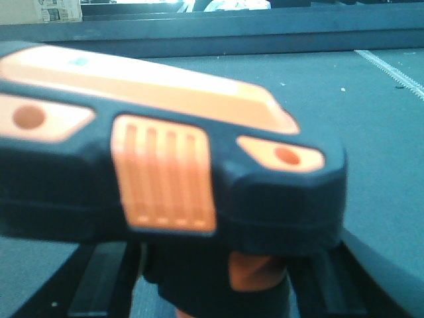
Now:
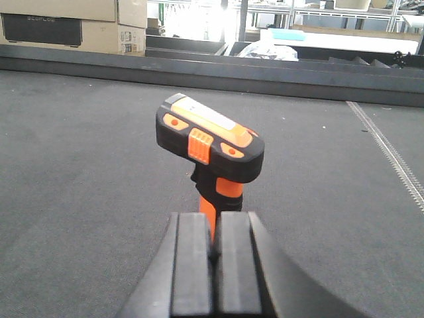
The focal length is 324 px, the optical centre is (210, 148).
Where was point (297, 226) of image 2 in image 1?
hidden
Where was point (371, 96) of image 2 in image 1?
[387, 39]
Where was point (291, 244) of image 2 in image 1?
out of view
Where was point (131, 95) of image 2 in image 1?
hidden
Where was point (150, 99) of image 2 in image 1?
hidden
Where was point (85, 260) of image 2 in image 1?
out of view
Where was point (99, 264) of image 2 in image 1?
out of view
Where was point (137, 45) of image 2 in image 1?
[68, 10]
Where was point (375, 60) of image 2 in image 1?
[357, 2]
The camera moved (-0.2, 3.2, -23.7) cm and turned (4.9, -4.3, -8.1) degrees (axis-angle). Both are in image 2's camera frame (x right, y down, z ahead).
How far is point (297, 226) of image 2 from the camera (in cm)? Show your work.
Match in image 1: hidden, so can't triangulate
Depth: about 44.6 cm
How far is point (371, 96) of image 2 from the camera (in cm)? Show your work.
Match in image 1: (387, 39)
Lens distortion: small
Without the rotation = (387, 39) rotated by (-4.9, 4.3, 8.1) degrees = (428, 93)
Parallax in x = 428 - 371 = 57 px
Pixels from centre = 428 - 210 = 218 px
Depth = (focal length * move right - pixels from centre * move ahead) / parallax = (324 * (-0.2) - 218 * (-23.7)) / 57 = (-64.8 - (-5166.6)) / 57 = 5101.8 / 57 = 89.5 cm
